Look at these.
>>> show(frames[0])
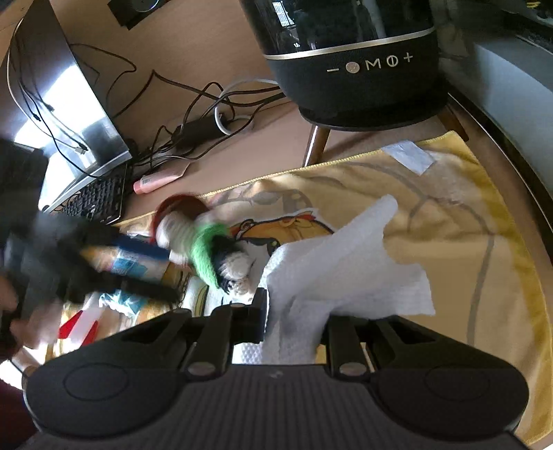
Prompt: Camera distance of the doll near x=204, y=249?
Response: 21.2 cm

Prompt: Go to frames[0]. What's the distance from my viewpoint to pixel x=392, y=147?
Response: 26.9 cm

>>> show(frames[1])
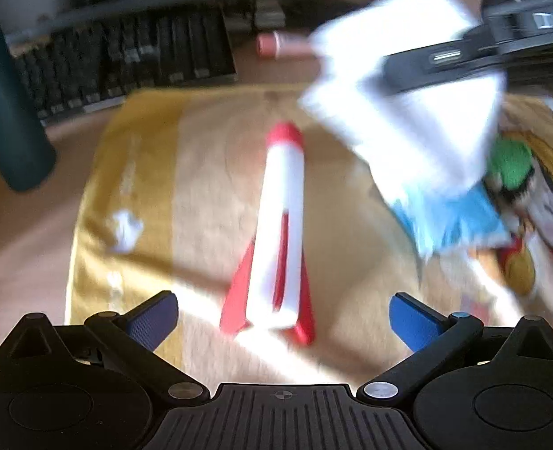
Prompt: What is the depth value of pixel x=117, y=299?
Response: 20.2 cm

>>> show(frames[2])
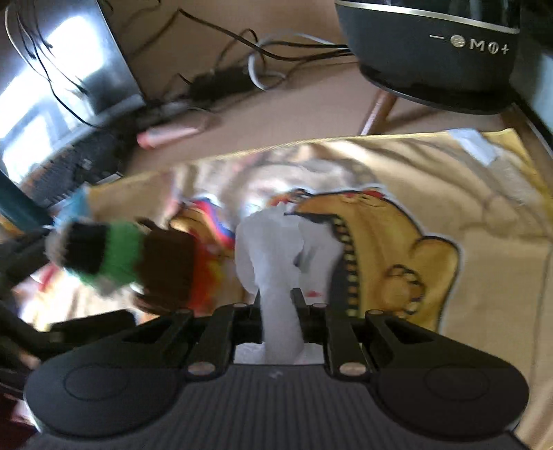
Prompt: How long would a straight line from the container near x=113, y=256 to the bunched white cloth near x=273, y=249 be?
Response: 9.4 cm

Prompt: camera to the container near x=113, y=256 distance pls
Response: 12.9 cm

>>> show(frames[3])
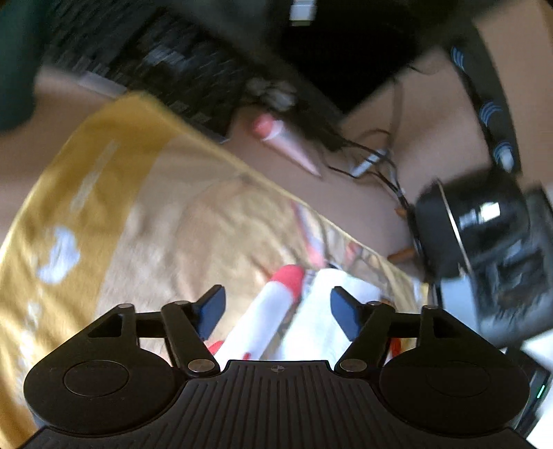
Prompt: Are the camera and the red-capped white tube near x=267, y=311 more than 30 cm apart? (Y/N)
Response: N

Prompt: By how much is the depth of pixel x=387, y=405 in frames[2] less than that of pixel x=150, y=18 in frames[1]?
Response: 28.7 cm

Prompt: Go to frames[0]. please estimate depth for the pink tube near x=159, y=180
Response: 43.1 cm

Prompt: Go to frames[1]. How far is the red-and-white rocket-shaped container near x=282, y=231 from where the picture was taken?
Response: 19.4 cm

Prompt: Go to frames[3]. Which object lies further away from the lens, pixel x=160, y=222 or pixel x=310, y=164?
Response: pixel x=310, y=164

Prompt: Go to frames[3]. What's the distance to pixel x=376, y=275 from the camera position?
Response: 40.2 cm

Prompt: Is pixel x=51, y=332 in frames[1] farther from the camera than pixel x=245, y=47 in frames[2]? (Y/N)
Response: N

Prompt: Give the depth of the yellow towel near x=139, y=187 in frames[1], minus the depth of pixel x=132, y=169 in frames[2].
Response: -10.7 cm

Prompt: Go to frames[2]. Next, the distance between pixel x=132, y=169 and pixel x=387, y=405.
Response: 43.3 cm

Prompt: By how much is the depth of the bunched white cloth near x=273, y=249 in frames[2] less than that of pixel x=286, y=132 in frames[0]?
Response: 24.9 cm

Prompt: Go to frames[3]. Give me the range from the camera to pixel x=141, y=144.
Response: 20.3 cm

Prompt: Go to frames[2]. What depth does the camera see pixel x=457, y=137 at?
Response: 21.1 cm

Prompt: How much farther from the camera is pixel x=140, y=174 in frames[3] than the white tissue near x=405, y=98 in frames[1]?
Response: 7.1 cm

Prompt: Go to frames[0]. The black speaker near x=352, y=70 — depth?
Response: 18.0 cm

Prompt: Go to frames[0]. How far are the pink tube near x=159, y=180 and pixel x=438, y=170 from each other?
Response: 43.6 cm

